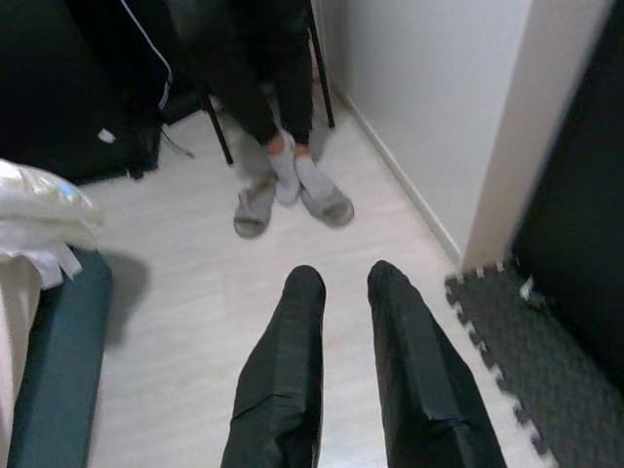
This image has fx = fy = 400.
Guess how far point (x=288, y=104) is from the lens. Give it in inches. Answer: The depth is 44.2 inches.
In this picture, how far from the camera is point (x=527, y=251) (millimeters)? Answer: Maybe 864 millimeters.
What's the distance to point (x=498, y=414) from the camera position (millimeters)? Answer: Close to 743 millimeters.
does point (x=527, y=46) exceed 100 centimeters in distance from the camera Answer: nope
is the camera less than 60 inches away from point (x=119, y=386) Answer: yep
